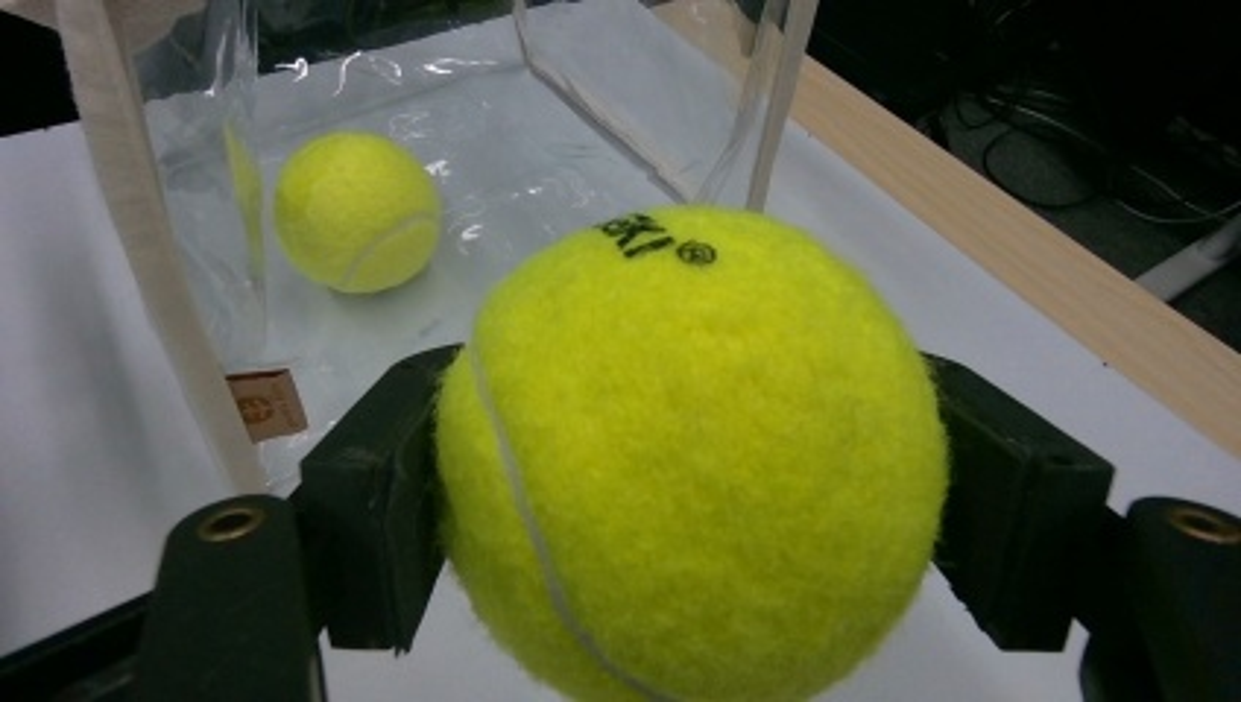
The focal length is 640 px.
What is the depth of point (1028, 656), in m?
0.22
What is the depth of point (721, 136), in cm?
37.6
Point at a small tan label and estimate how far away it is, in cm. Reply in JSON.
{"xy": [264, 390], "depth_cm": 20.0}
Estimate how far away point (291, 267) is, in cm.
29.3
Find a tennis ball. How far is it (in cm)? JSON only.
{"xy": [692, 443], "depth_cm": 6.1}
